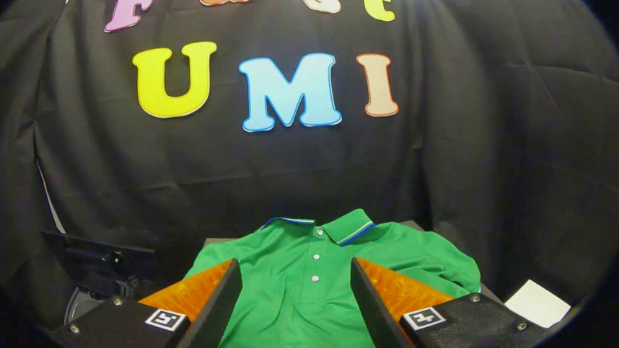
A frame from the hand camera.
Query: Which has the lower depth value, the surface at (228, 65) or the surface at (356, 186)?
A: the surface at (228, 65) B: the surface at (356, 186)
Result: A
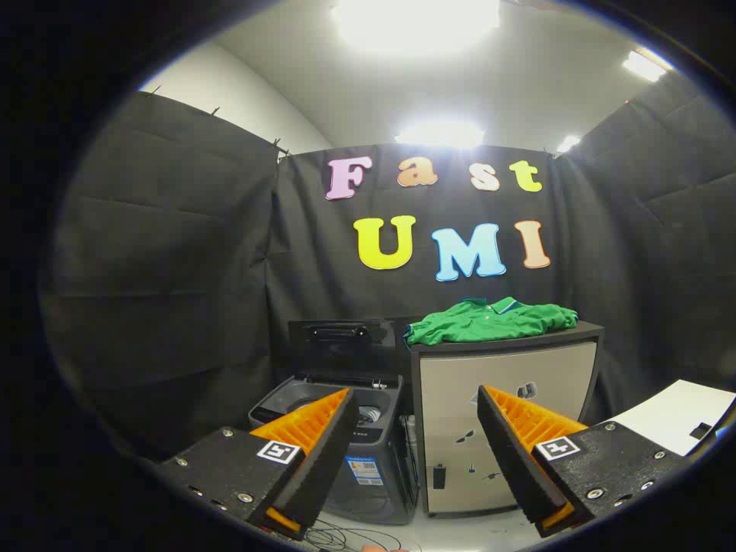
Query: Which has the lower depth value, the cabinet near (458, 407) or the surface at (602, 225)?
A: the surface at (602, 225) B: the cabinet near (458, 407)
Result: B
